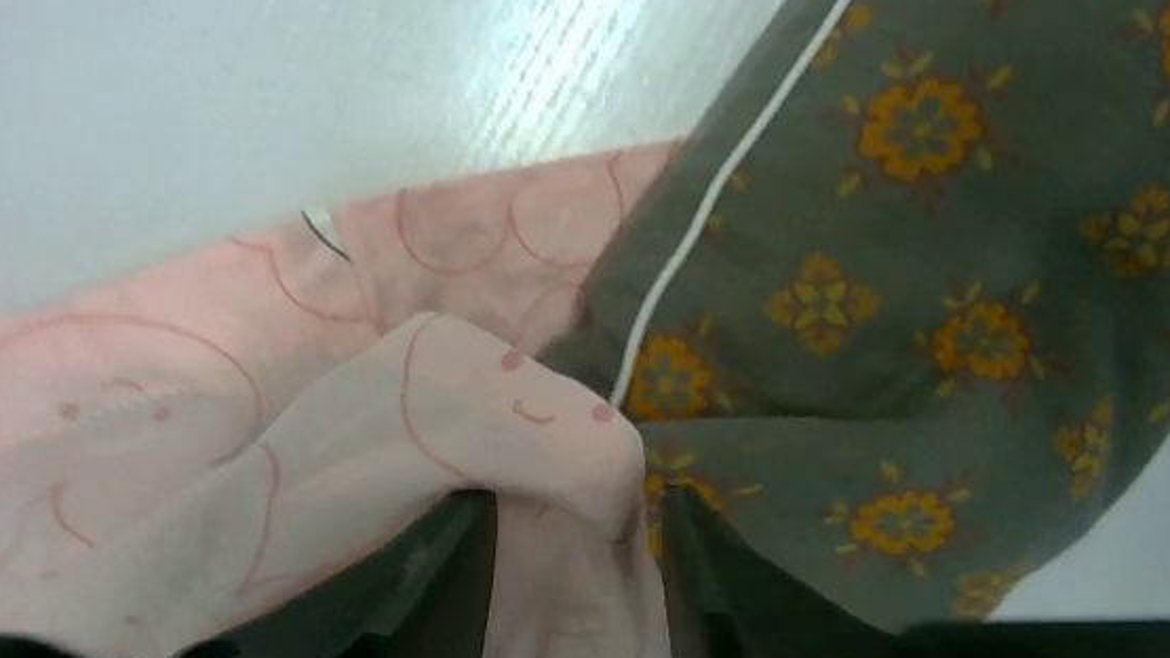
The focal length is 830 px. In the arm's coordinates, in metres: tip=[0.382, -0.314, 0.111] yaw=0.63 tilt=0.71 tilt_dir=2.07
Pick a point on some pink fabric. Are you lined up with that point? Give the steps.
Pink fabric: at (165, 450)
Spot straight below the gripper: (575, 494)
Offset right in the picture ≈ -0.096 m
Offset up in the picture ≈ -0.002 m
Picture right, in the arm's axes = (cos(yaw), sin(yaw)) = (cos(0.63), sin(0.63)) = (0.808, 0.589)
Picture up, in the arm's axes = (-sin(yaw), cos(yaw)) = (-0.589, 0.808)
Move = offset right * picture right + offset up * picture up = -0.096 * (0.808, 0.589) + (-0.002) * (-0.589, 0.808) = (-0.076, -0.058) m
Goal = tip + move = (0.382, -0.314) + (-0.076, -0.058) = (0.306, -0.372) m
Length of the move = sqrt((-0.076)^2 + (-0.058)^2) = 0.096 m
Lined up (within 0.02 m)? 0.096 >= 0.02, so no
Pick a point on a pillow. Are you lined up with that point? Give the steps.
Pillow: at (979, 254)
Spot straight below the gripper: (575, 494)
Offset right in the picture ≈ 0.102 m
Offset up in the picture ≈ 0.043 m
Picture right, in the arm's axes = (cos(yaw), sin(yaw)) = (cos(0.63), sin(0.63)) = (0.808, 0.589)
Picture up, in the arm's axes = (-sin(yaw), cos(yaw)) = (-0.589, 0.808)
Move = offset right * picture right + offset up * picture up = 0.102 * (0.808, 0.589) + 0.043 * (-0.589, 0.808) = (0.057, 0.095) m
Goal = tip + move = (0.382, -0.314) + (0.057, 0.095) = (0.439, -0.219) m
Length of the move = sqrt(0.057^2 + 0.095^2) = 0.111 m
Lined up (within 0.02 m)? 0.111 >= 0.02, so no
